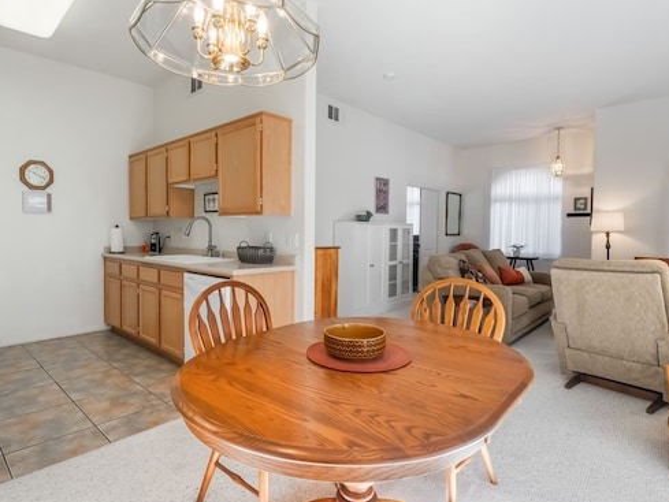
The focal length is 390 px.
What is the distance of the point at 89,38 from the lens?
11.1 feet

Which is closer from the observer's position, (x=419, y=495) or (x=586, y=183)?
(x=419, y=495)

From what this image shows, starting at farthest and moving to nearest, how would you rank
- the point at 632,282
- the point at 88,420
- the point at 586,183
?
the point at 586,183 → the point at 632,282 → the point at 88,420

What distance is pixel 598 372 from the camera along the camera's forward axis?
3.05 meters

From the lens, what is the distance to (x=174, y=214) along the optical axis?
404 cm

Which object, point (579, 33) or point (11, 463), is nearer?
point (11, 463)

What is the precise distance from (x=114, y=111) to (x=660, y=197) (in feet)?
22.7

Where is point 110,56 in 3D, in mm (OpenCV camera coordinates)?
(-2325, -2011, 3753)

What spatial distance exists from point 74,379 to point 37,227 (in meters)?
1.88

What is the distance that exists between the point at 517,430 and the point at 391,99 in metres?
4.20

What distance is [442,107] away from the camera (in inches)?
220

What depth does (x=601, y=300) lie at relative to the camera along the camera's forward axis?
2.87m

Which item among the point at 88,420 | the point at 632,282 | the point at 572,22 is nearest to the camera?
the point at 88,420

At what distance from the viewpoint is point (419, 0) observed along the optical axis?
118 inches

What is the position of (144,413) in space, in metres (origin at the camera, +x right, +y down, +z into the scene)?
(-1.25, 1.06, 2.43)

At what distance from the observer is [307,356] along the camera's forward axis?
1.32 metres

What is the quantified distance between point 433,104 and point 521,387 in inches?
198

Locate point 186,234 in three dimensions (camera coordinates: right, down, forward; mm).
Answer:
(-1706, -190, 4288)

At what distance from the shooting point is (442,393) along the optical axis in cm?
106

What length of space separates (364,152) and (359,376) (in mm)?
5015

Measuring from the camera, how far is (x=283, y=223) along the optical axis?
325 cm

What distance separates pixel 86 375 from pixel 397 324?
270 centimetres
